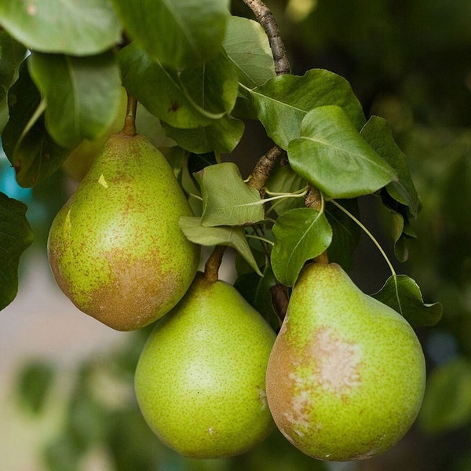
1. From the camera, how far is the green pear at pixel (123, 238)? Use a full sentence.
The camera is separated from the green pear at pixel (123, 238) by 557 mm.
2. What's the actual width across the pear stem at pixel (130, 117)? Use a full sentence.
The physical width of the pear stem at pixel (130, 117) comes out to 5 mm.
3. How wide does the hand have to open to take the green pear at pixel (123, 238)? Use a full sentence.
The green pear at pixel (123, 238) measures 70 mm across.
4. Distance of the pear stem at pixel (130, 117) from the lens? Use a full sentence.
In this image, the depth of the pear stem at pixel (130, 117) is roughly 606 mm.
